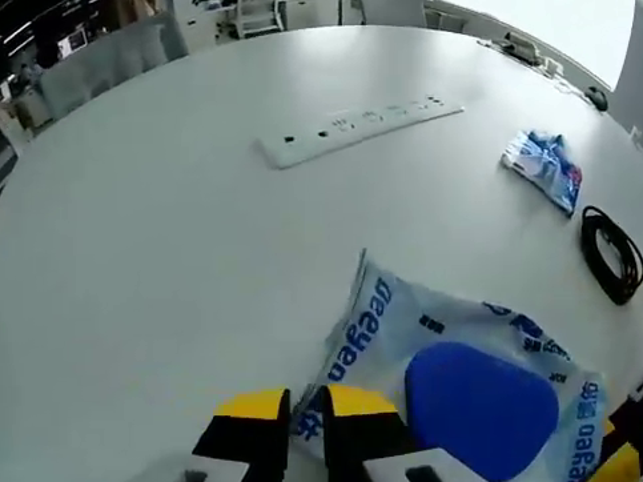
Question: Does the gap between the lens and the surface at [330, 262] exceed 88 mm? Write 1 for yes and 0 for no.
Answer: 1

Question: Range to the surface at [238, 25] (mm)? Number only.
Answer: 2139

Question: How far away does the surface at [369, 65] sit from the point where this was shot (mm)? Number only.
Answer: 427

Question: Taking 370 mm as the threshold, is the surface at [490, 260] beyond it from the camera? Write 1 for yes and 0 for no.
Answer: 0

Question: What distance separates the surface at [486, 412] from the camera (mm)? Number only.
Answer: 111

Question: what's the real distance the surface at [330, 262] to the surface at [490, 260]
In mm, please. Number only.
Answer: 120

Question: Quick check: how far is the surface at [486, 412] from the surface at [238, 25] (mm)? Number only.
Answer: 3181

